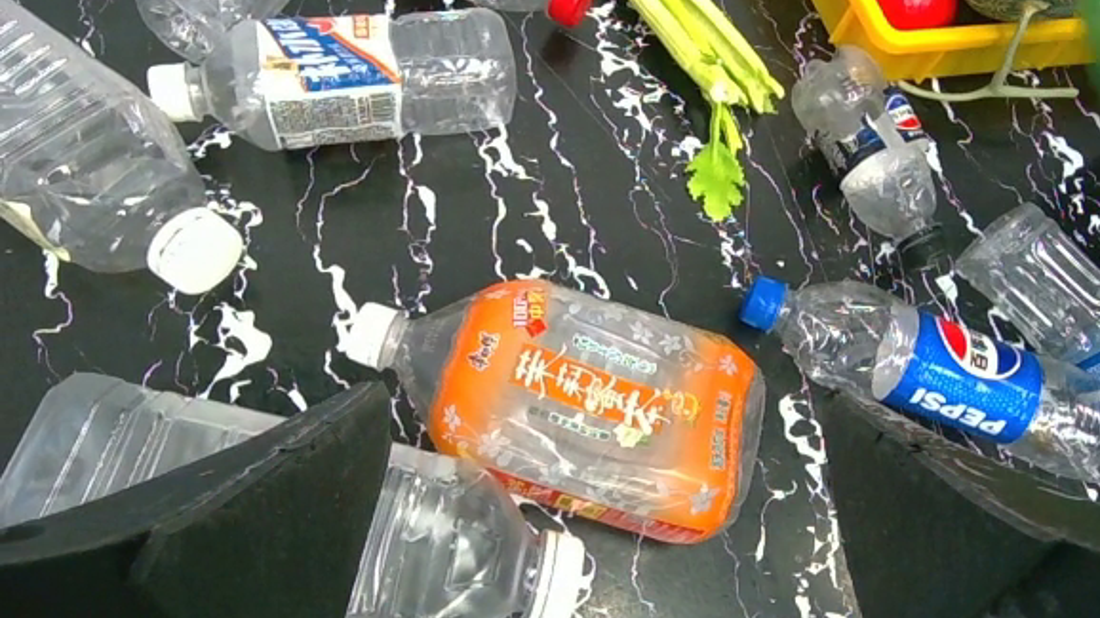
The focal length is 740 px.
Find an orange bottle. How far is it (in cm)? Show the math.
Position in the image: (581, 404)
Edge pixels: (351, 334), (755, 459)
Size in the image = √((755 - 351)² + (459 - 334)²) = 423 px
True size ≈ 20.1 cm
Distance from the camera = focal length × true size / size in the image = 740 × 20.1 / 423 = 35.2 cm
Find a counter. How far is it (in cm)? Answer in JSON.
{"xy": [571, 166], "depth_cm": 48.2}
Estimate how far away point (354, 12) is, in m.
0.497
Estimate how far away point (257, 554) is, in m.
0.095
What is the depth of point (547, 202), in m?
0.466
